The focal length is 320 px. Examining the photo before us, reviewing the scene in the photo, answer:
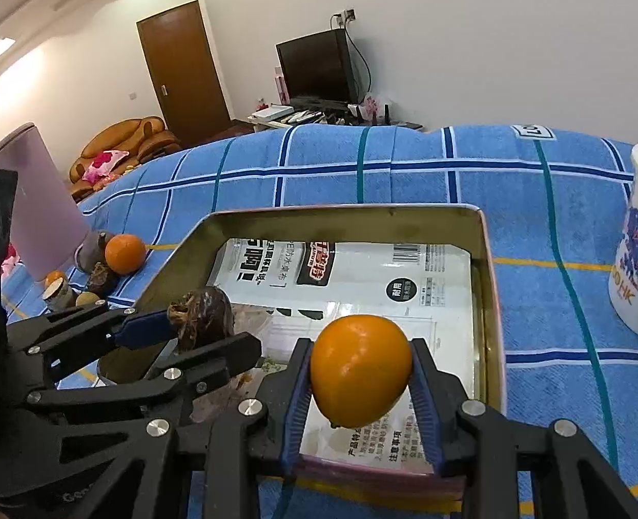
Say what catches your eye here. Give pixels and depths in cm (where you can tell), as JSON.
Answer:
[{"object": "mangosteen", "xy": [204, 316], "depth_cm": 13.5}, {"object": "loose fruits", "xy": [124, 254], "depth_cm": 28.0}, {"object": "pink cylinder", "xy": [40, 211]}]

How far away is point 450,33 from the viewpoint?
3.176 feet

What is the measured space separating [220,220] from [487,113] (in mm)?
1245

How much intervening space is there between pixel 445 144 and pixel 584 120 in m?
0.975

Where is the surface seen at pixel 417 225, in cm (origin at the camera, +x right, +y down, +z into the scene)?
(6.3, -2.2, 19.3)

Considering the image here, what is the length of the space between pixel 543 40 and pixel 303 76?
1.498 m

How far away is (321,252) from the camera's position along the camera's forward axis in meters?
0.231

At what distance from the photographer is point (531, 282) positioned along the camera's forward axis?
0.565 ft

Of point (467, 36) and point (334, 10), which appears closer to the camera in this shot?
point (467, 36)

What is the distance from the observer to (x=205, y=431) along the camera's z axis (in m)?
0.071

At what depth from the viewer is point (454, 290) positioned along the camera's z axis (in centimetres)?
18.2

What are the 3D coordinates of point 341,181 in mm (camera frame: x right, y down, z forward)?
(18, -67, 263)

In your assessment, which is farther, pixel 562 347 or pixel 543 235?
pixel 543 235

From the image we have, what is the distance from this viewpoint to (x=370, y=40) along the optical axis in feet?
4.450

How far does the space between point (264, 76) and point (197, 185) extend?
2865 mm

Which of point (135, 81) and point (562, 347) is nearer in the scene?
point (562, 347)

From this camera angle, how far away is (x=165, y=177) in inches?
14.13

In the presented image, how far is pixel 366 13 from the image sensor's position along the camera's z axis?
126.0 centimetres
